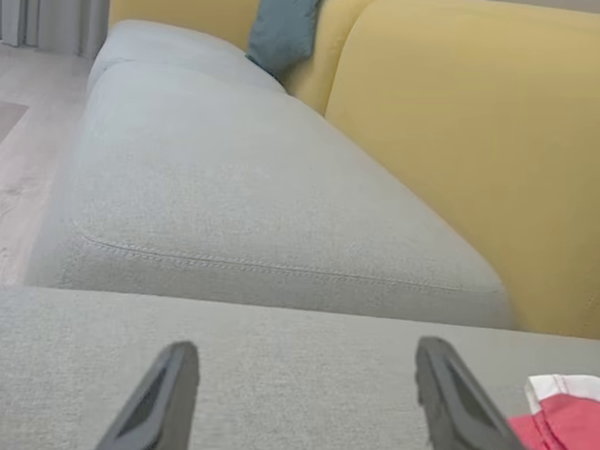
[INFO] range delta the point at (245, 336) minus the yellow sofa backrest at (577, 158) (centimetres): -33.5
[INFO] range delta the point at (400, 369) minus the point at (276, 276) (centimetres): -21.6
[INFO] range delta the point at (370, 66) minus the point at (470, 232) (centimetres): 50.8
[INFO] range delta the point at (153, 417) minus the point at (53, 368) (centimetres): -20.2
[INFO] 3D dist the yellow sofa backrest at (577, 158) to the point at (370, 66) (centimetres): 75.2
